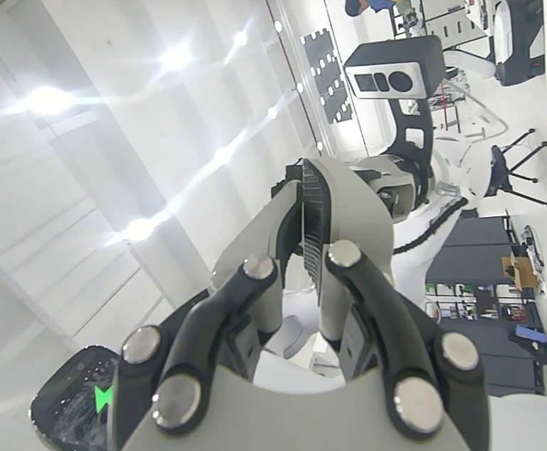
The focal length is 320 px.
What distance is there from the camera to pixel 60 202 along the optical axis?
128.37 inches

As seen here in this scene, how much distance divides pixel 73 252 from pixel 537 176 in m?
4.662

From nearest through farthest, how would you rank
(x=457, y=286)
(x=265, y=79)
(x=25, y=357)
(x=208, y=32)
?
(x=25, y=357), (x=457, y=286), (x=208, y=32), (x=265, y=79)

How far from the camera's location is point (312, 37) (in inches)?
260.05

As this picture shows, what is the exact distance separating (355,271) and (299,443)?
0.046m

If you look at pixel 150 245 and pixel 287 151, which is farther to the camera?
pixel 287 151

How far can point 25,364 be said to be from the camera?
331.3cm

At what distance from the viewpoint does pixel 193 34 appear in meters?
4.914

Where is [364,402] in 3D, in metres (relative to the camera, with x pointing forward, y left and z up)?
(0.073, -0.020, -0.037)

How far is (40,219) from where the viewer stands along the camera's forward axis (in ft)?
10.191

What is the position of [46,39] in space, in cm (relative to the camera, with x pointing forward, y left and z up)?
(333.0, 240.7, 200.7)

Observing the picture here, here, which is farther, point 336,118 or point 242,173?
point 336,118

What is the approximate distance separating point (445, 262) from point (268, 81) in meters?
4.851

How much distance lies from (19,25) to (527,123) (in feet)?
17.463

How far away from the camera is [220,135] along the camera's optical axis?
534.8cm

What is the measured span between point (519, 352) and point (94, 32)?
254.58 inches

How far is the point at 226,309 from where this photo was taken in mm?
92

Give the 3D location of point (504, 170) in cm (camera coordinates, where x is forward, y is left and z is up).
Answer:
(271.4, -216.1, 51.4)

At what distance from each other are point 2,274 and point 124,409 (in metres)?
3.603

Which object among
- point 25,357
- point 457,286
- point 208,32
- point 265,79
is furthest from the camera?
point 265,79

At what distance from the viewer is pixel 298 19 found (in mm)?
6546

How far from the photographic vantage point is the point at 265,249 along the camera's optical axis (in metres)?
0.112
